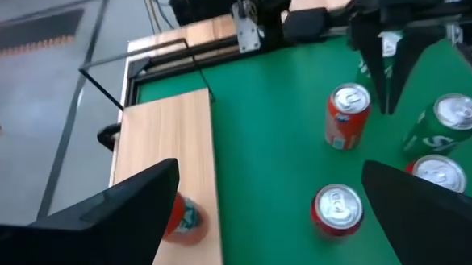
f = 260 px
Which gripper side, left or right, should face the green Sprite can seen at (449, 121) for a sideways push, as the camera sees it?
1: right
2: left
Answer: 1
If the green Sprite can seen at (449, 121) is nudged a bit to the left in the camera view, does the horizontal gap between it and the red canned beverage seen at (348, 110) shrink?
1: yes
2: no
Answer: 1
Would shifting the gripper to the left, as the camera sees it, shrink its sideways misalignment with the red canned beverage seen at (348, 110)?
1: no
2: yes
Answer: 1
